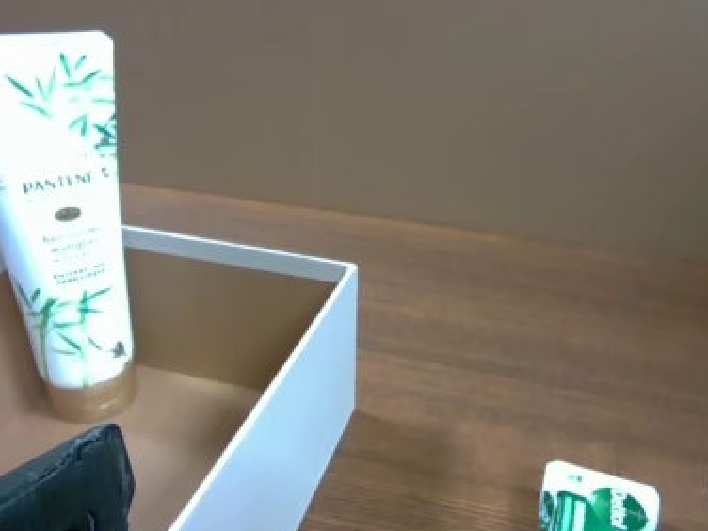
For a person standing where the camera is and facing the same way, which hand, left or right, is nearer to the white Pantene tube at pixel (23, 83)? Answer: left
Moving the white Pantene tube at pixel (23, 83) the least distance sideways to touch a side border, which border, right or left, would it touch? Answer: left
